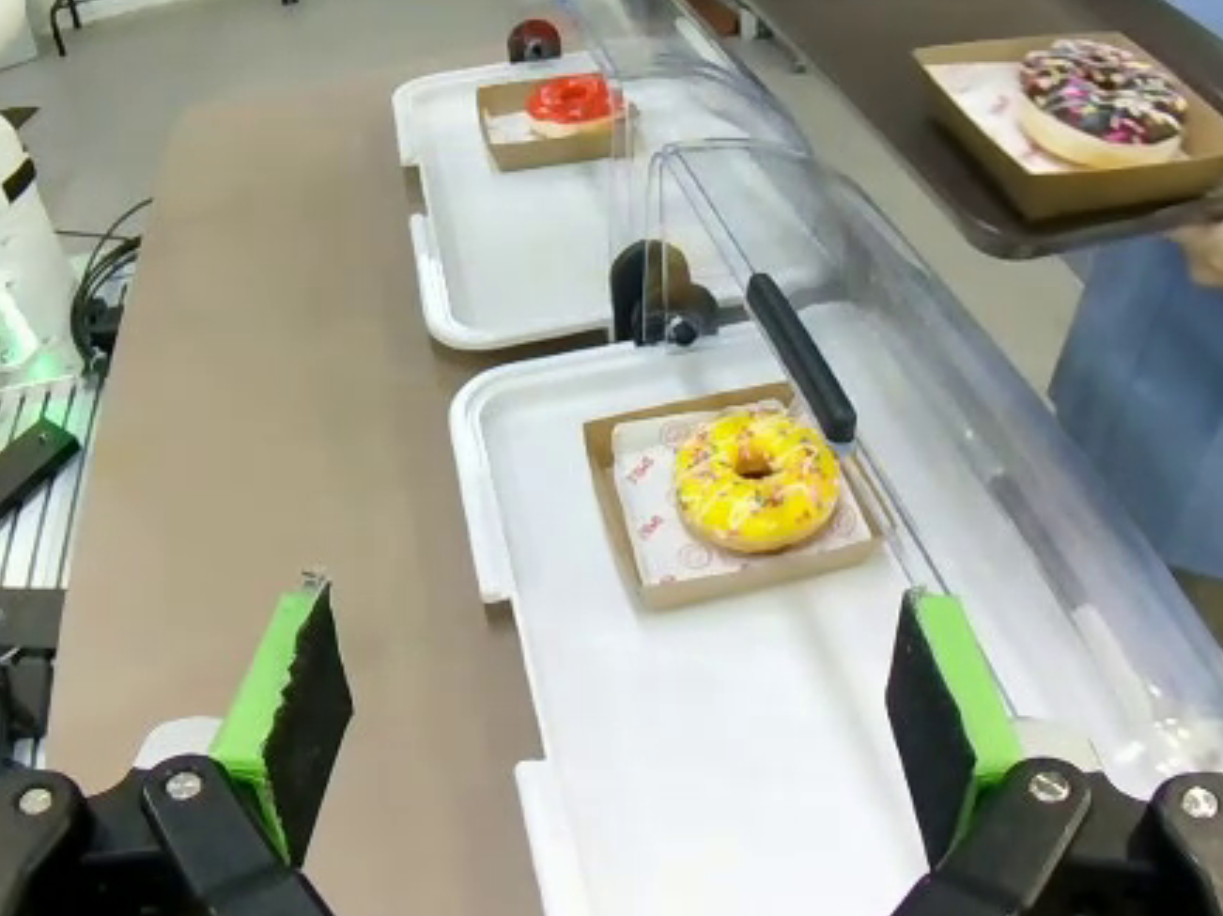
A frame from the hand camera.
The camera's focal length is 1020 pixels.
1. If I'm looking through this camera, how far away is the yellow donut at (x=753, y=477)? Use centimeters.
About 56.3cm
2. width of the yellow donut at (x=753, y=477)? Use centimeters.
About 9.0cm
